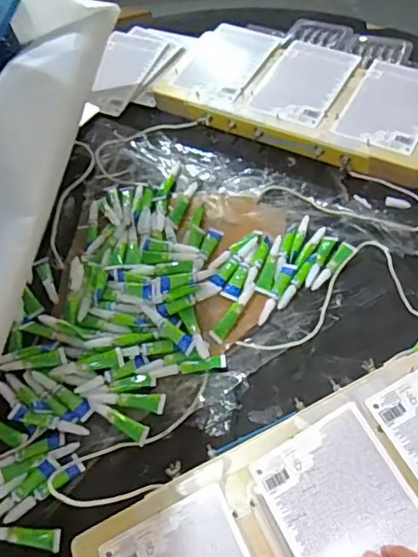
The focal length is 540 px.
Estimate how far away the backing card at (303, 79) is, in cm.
80.7
